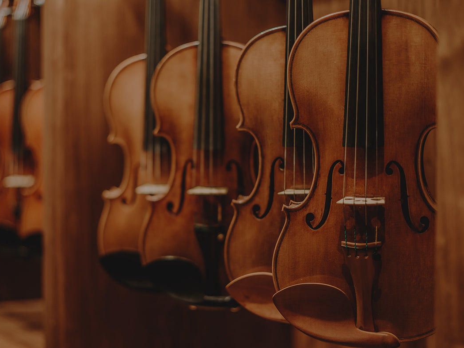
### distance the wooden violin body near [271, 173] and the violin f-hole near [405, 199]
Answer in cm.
18 cm or so.

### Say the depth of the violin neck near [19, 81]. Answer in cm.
I'd estimate 163 cm.

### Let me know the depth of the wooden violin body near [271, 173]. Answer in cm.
Estimated at 109 cm.

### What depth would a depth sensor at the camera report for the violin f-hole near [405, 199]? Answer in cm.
97 cm or so.

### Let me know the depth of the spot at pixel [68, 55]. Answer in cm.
136 cm.

